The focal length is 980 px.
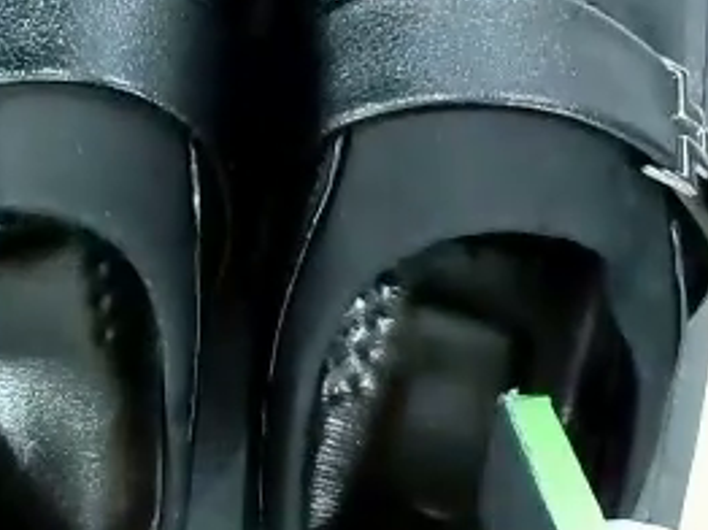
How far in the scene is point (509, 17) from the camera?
0.140 m

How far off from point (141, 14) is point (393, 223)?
46 millimetres

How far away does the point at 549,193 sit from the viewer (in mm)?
135

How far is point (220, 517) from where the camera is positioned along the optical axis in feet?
0.725

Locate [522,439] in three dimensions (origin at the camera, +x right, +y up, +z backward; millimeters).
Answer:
(24, -24, -134)

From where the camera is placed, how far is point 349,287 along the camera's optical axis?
133 millimetres

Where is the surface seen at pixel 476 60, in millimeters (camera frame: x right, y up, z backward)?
(18, 29, -137)

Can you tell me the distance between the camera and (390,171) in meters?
0.134

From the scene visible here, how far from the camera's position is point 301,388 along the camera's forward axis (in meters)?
0.136

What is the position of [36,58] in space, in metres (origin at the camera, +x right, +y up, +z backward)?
(-0.043, 0.028, -0.124)

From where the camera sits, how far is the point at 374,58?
13.9 cm

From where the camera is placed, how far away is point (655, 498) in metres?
0.237

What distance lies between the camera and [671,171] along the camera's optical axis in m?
0.142
